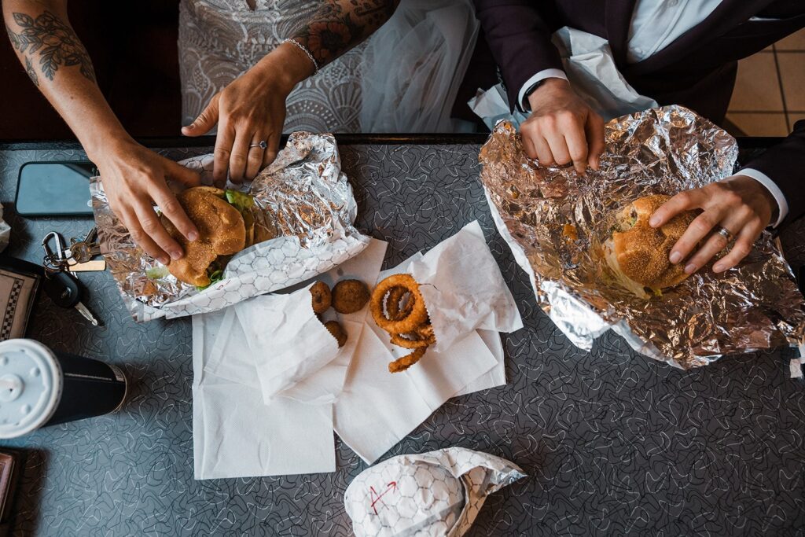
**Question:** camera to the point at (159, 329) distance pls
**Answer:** 29.0 inches.

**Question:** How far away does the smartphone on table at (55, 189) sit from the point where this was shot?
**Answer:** 30.1 inches.

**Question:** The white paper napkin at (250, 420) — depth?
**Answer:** 27.9 inches.

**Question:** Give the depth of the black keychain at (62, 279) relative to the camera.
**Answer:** 29.2 inches.

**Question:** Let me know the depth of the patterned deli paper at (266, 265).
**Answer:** 28.8 inches.

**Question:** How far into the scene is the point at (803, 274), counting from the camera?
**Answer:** 29.5 inches.

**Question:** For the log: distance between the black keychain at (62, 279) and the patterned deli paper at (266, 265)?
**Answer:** 10.2 inches.

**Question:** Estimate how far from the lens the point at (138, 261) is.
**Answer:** 29.0 inches.

